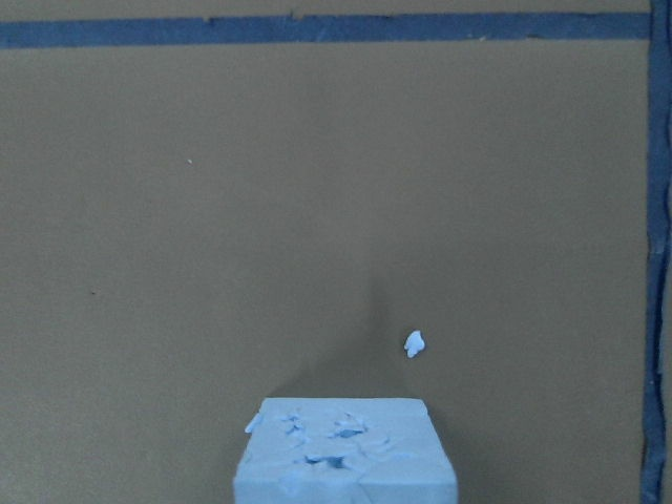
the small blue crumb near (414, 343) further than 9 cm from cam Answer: Yes
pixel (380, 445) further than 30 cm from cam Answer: No
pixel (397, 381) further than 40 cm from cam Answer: No
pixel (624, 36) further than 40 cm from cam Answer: No
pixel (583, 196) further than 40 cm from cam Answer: No
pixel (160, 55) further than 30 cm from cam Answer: No
